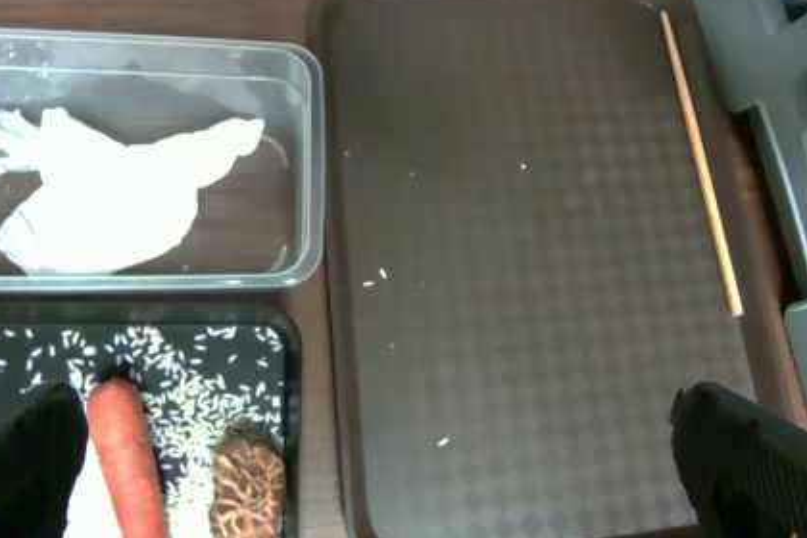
Only counting the approach direction, the carrot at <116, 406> is forward of the fingertip plane by 7.2 in.
To be level with the black tray at <529, 312>, the gripper must still advance 10.6 in.
To center on the black tray at <529, 312>, the arm must translate right.
In the photo, the carrot is found to the left of the gripper.
